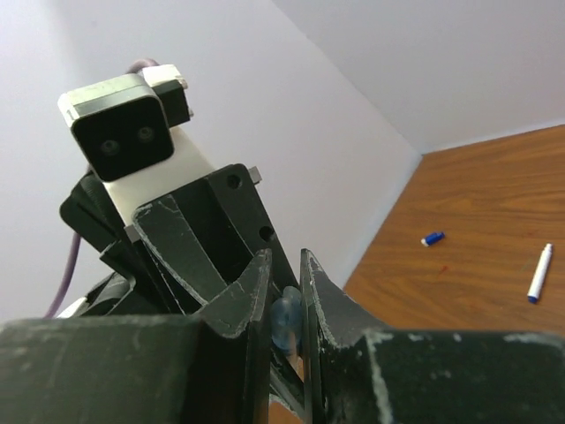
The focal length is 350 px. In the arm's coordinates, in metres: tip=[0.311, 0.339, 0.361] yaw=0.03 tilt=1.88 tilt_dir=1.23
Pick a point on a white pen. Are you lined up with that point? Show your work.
White pen: at (538, 278)
Going straight down, the gripper lands: below the picture
Gap right in the picture: about 0.081 m
Gap up in the picture: about 0.226 m
Picture right, in the arm's axes = (cos(yaw), sin(yaw)) = (cos(0.03), sin(0.03)) = (1.000, 0.030)
Picture up, in the arm's axes = (-sin(yaw), cos(yaw)) = (-0.030, 1.000)
Move = gap right * picture right + gap up * picture up = 0.081 * (1.000, 0.030) + 0.226 * (-0.030, 1.000) = (0.074, 0.228) m
New position = tip + move = (0.311, 0.339) + (0.074, 0.228) = (0.385, 0.567) m
Length of the move = sqrt(0.074^2 + 0.228^2) = 0.240 m
Lined up (within 0.02 m)? 0.240 >= 0.02, so no
